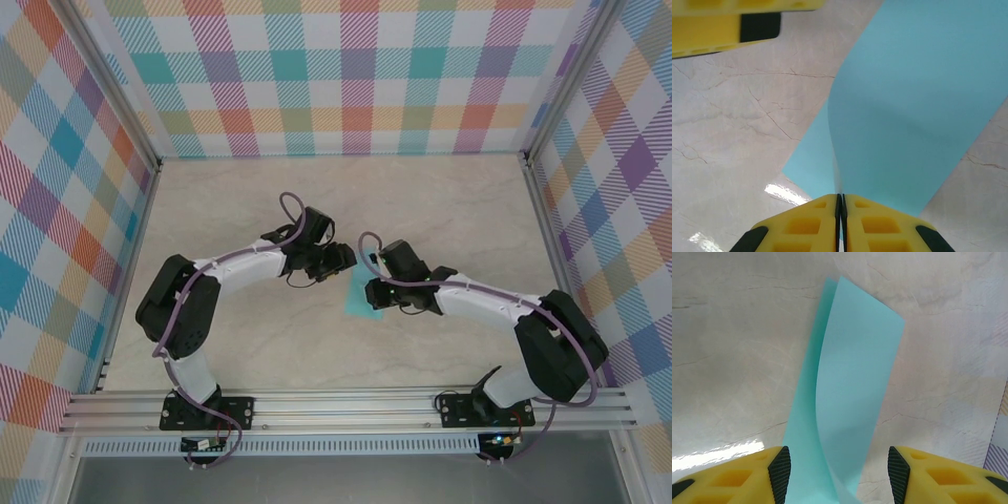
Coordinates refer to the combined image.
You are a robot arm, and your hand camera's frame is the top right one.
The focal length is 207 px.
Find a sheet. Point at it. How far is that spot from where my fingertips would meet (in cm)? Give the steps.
Where the fingertips would meet: pixel (840, 204), depth ≈ 9.3 cm
Sheet: pixel (913, 116), depth ≈ 13.6 cm
Ahead = object depth − fingertip depth = 13.6 − 9.3 = 4.3 cm
Right of the fingertips ≈ 4.9 cm
Down from the fingertips ≈ -4.2 cm
Distance = √(ahead² + right² + down²) = √(4.3² + 4.9² + (-4.2)²) = 7.8 cm
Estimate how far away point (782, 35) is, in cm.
17.0
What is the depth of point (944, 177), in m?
0.13
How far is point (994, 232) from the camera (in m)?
0.12
